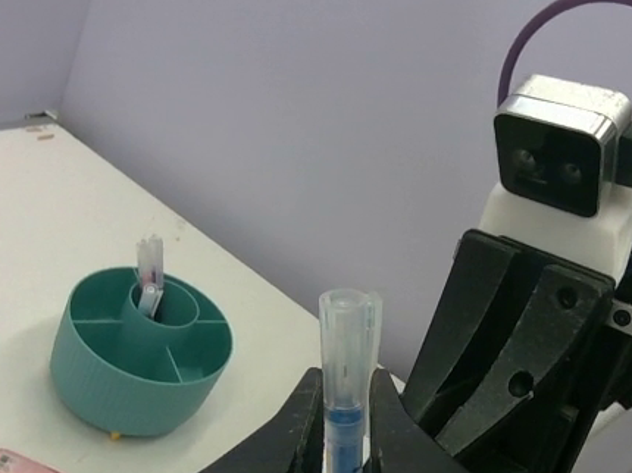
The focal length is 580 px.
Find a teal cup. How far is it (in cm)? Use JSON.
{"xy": [181, 347], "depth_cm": 53.2}
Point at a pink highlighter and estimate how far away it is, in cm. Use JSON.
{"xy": [5, 464], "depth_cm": 43.8}
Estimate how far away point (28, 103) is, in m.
0.829
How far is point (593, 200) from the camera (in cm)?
20.0
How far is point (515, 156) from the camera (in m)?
0.207
